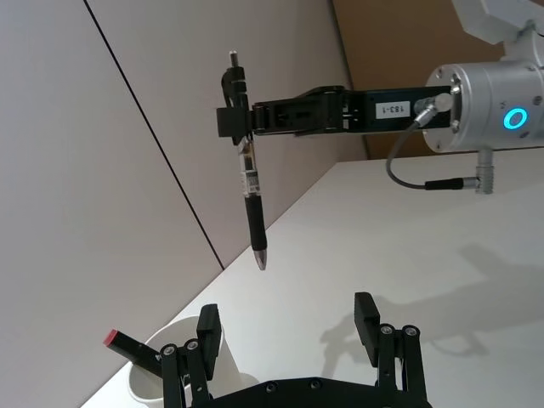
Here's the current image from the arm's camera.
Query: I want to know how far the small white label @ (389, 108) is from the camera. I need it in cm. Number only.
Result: 20.4
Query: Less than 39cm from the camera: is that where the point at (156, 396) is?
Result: yep
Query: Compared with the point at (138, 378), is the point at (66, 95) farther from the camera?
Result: yep
